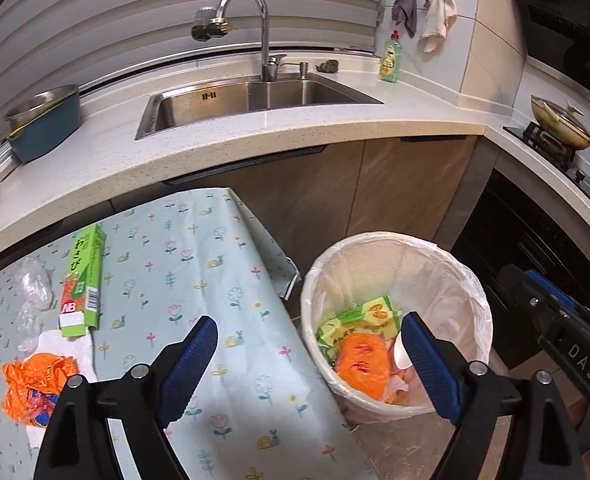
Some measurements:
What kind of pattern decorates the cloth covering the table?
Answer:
The cloth has a pattern of small flowers and plants on a pale blue background.
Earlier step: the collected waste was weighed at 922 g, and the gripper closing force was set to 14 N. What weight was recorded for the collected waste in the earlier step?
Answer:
The recorded weight of the collected waste was 922 g.
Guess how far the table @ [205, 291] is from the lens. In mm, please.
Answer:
263
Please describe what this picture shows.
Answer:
The picture shows a kitchen with a curved counter and sink, a cloth-covered table holding a green box and an orange wrapper, a lined waste bin, and two dark grippers with blue pads in the foreground.
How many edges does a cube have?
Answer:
Twelve edges
